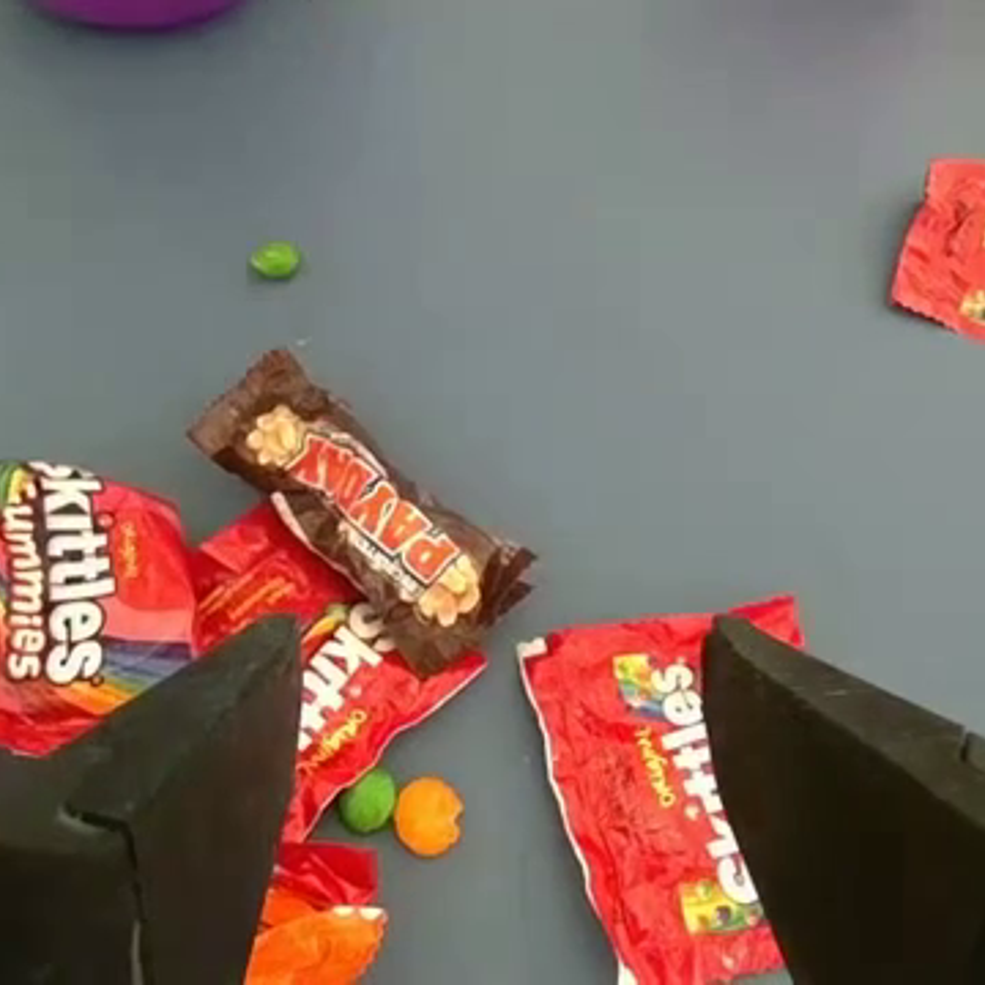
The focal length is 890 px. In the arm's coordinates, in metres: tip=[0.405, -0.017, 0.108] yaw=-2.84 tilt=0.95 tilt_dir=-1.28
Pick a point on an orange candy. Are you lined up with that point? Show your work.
Orange candy: at (430, 805)
Going straight down, the gripper lands at: (461, 849)
Offset right in the image ≈ -0.007 m
Offset up in the image ≈ 0.007 m
Image right, in the arm's axes = (cos(yaw), sin(yaw)) = (cos(-2.84), sin(-2.84)) = (-0.955, -0.297)
Image up, in the arm's axes = (-sin(yaw), cos(yaw)) = (0.297, -0.955)
Move = offset right · image right + offset up · image up = -0.007 · (-0.955, -0.297) + 0.007 · (0.297, -0.955) = (0.009, -0.005) m
Target = tip + move = (0.405, -0.017) + (0.009, -0.005) = (0.414, -0.022) m
Distance to move = √(0.009² + (-0.005)²) = 0.010 m
Lined up (within 0.02 m)? 0.010 < 0.02, so yes
